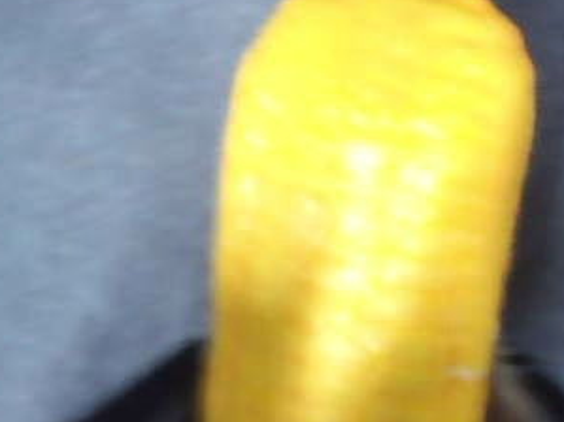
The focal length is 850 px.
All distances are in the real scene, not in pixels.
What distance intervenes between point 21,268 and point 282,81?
67 mm

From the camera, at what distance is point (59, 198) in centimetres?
14.5

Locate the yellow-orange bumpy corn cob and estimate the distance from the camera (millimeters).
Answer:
[364, 315], 96 millimeters

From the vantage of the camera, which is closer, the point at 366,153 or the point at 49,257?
the point at 366,153

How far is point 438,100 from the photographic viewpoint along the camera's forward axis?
0.313ft

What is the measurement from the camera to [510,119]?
0.098 meters

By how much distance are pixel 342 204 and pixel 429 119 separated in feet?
0.045

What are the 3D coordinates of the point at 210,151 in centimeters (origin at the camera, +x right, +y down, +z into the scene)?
(-1.2, -1.0, 14.2)

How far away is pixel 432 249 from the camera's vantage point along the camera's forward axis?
0.096m

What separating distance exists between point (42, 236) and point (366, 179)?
70 mm

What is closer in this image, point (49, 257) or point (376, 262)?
point (376, 262)

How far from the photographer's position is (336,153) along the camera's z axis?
0.096 metres

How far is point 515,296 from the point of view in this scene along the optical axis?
0.137 metres

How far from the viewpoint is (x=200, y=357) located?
0.122 metres

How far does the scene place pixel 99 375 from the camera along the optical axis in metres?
0.143

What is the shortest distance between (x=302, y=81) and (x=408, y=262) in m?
0.024

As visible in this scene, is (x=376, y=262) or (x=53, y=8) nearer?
(x=376, y=262)

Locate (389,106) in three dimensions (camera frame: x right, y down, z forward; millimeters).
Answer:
(12, -12, 95)
